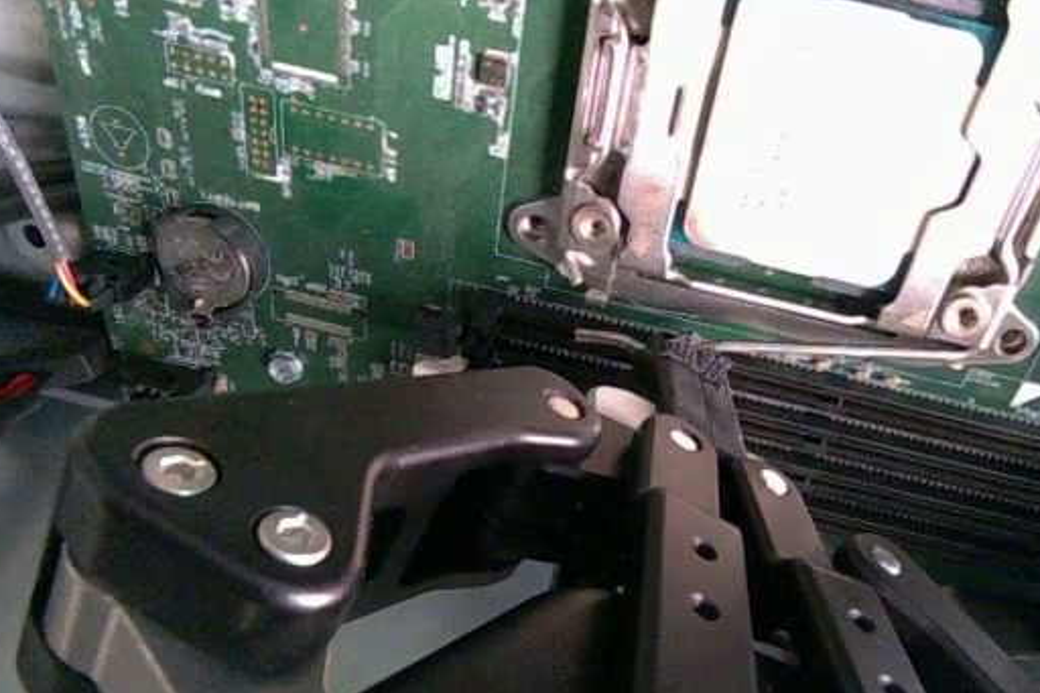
Suppose the planner flips the frame vertically. Which side, left or right, holds the round coin battery at (214, 259)? Left
Turning the camera which way, left or right, would fail to move the round coin battery at (214, 259) toward the centre of the frame? Right
